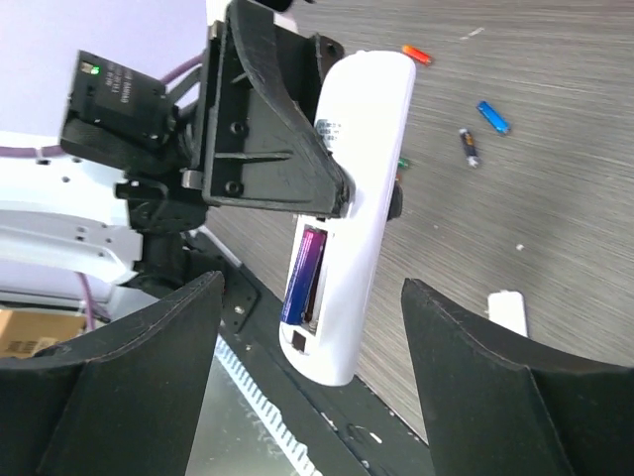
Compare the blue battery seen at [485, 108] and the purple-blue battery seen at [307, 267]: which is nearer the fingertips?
The closer one is the purple-blue battery.

